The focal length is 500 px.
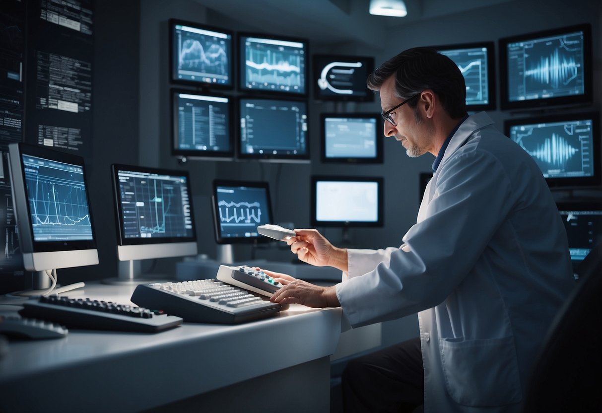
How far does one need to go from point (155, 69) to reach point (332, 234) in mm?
1448

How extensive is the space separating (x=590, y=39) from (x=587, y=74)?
0.16 m

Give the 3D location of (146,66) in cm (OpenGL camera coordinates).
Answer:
(-77, 70, -249)

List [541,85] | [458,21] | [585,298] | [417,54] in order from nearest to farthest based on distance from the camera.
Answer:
[585,298] < [417,54] < [541,85] < [458,21]

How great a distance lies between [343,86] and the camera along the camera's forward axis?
280 centimetres

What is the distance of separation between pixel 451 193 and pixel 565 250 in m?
0.33

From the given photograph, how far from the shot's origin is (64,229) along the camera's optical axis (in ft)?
4.99

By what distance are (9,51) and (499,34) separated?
8.30 ft

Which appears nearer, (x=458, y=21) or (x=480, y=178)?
(x=480, y=178)

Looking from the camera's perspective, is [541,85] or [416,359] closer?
[416,359]

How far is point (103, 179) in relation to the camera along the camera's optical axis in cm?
223

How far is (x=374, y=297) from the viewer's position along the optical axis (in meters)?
1.19

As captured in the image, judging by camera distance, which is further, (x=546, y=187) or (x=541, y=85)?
(x=541, y=85)

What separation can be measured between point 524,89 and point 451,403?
179 centimetres

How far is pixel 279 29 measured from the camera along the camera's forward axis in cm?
321

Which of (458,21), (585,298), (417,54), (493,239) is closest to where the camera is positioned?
(585,298)

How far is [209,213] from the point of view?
2.59m

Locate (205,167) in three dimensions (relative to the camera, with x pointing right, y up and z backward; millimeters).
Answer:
(-536, 218, -2787)

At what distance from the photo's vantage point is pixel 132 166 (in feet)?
6.18

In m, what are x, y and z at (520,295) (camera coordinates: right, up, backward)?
(0.52, -0.21, -1.18)

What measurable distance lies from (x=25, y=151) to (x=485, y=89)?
2.15 meters

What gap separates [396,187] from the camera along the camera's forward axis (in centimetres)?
327

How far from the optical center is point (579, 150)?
2287mm
